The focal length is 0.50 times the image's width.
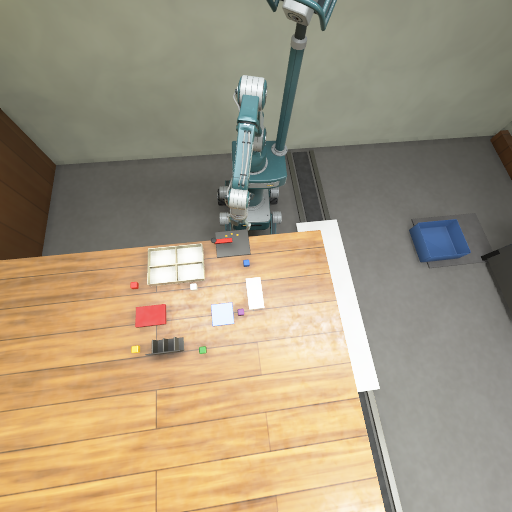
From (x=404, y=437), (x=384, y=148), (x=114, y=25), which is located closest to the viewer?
(x=114, y=25)

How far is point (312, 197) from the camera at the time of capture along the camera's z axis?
234.5 cm

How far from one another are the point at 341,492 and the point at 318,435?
202 mm

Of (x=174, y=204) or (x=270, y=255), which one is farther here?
(x=174, y=204)

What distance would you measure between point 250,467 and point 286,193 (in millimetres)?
1934

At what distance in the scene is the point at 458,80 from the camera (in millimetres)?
2058

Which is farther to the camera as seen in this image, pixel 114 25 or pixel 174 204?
pixel 174 204

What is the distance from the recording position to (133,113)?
6.476 ft

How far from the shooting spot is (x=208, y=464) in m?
1.04

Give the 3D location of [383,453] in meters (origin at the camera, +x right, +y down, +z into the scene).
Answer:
(0.811, 1.256, 1.695)

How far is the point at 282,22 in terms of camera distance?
1.54 metres

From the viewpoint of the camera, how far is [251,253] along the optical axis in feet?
4.42

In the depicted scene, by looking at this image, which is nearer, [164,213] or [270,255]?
[270,255]

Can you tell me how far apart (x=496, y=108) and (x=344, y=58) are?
1.66 m

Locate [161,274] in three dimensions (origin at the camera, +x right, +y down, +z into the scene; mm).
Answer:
(-455, 89, 1283)

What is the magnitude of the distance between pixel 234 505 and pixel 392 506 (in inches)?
49.41

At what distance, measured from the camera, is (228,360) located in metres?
1.17

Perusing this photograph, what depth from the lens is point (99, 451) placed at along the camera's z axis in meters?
1.03

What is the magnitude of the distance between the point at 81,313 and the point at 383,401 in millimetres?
1918

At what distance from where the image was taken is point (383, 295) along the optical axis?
6.827ft

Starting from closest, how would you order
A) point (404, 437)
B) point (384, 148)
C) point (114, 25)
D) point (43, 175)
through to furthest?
point (114, 25), point (404, 437), point (43, 175), point (384, 148)

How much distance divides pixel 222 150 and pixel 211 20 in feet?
3.33

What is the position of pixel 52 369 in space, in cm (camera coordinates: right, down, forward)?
(-85.9, 47.9, 112.5)
